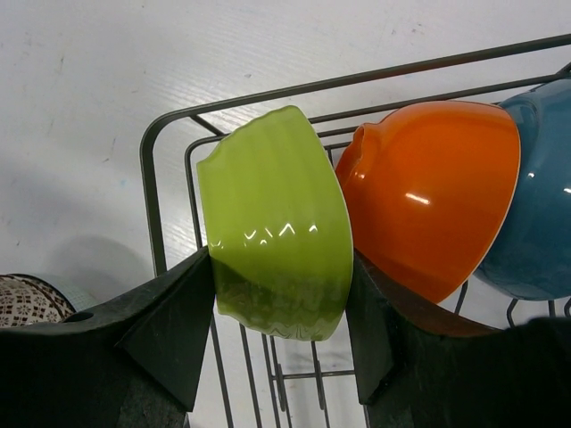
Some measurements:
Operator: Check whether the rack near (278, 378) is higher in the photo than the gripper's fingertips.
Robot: No.
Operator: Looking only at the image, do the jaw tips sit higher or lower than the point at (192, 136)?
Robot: In the image, the jaw tips appear lower than the point at (192, 136).
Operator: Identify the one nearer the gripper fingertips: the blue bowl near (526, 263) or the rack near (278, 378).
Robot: The blue bowl.
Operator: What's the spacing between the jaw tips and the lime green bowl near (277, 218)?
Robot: I'd put it at 3.0 cm.
